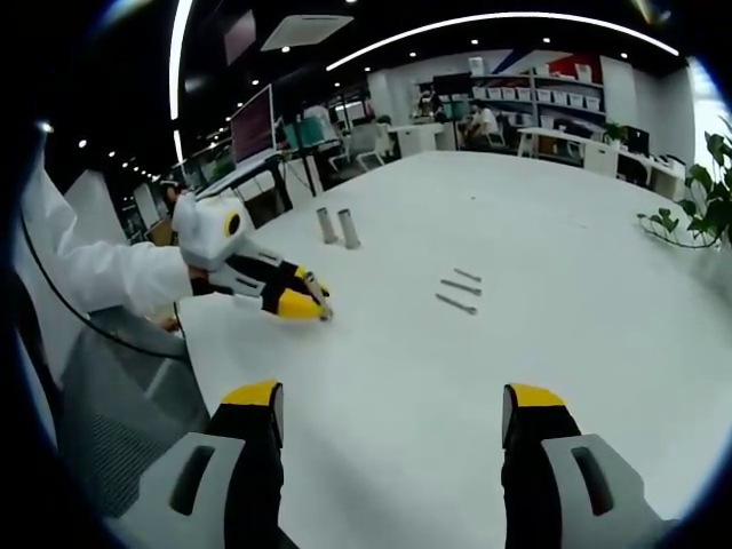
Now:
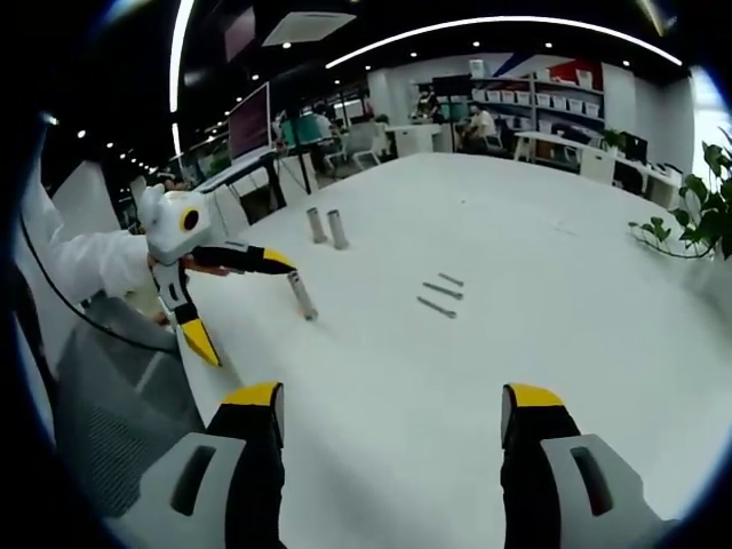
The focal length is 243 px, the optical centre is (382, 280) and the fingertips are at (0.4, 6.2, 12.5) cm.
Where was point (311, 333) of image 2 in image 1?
[326, 333]
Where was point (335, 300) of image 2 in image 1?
[350, 299]
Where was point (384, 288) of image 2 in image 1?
[400, 287]
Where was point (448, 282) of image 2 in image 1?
[465, 278]
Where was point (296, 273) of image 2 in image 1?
[311, 274]
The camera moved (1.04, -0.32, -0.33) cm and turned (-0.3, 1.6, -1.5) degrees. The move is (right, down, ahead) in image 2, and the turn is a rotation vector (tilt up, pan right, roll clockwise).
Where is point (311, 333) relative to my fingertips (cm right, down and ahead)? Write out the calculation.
Same point in image 1: (326, 333)
Lens distortion: small
With the camera's turn undone = (326, 333) rotated by (0.3, -1.6, 1.5) degrees = (318, 330)
Disparity in x = 318 - 311 = 7 px, too small to triangulate
Depth: about 26.4 cm
Right of the camera: about -8.1 cm
Down from the camera: about 6.0 cm
From the fingertips = (right, down, depth) - fingertips = (-8.1, 6.0, 26.4) - (0.4, 6.2, 12.5) = (-8.5, -0.2, 13.9) cm
Between the fingers? no
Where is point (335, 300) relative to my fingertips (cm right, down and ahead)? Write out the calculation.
Same point in image 1: (350, 299)
Lens distortion: small
With the camera's turn undone = (350, 299) rotated by (0.3, -1.6, 1.5) degrees = (343, 297)
Disparity in x = 343 - 335 = 8 px, too small to triangulate
Depth: about 30.3 cm
Right of the camera = (x - centre x) * depth / focal length = (335 - 382) * 30.3 / 243 = -5.9 cm
Down from the camera = (y - centre y) * depth / focal length = (300 - 280) * 30.3 / 243 = 2.5 cm
From the fingertips = (right, down, depth) - fingertips = (-5.9, 2.5, 30.3) - (0.4, 6.2, 12.5) = (-6.3, -3.7, 17.8) cm
Between the fingers? no
